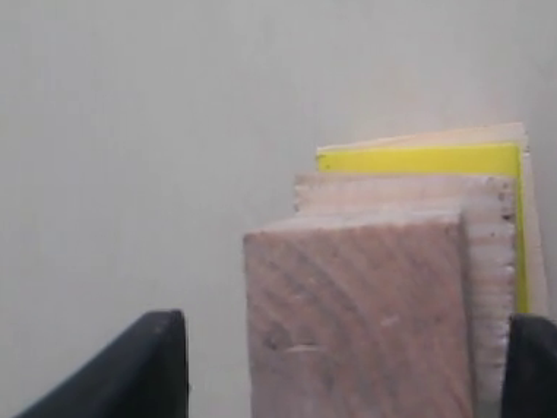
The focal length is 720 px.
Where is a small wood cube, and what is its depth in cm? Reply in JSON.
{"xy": [355, 295], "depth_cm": 12.5}
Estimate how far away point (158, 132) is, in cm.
37.3
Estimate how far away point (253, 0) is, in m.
0.365
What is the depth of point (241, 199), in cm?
36.4
